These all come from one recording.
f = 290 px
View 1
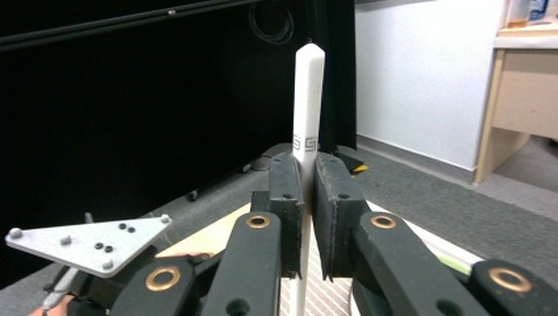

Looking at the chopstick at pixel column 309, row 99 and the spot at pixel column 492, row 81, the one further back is the spot at pixel column 492, row 81.
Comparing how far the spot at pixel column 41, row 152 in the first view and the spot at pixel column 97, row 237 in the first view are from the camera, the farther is the spot at pixel column 41, row 152 in the first view.
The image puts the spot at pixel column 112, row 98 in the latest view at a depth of 1.20 meters.
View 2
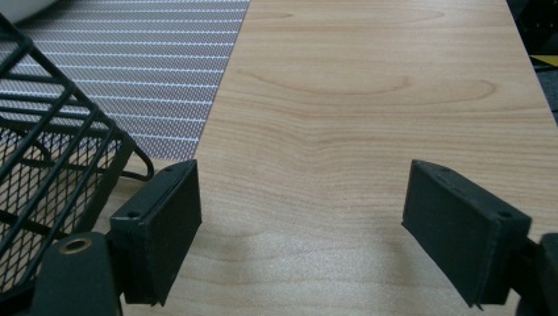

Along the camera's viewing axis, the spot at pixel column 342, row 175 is 0.13 meters out.
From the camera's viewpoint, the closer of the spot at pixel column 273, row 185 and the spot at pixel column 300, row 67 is the spot at pixel column 273, row 185.
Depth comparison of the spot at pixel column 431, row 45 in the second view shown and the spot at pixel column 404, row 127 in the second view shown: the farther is the spot at pixel column 431, row 45 in the second view shown.
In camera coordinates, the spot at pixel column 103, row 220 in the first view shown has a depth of 1.38 meters.
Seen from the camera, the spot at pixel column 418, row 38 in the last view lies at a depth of 0.17 meters.
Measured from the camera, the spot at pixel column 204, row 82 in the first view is 1.42 meters away.
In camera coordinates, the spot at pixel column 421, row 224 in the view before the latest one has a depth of 1.29 meters.
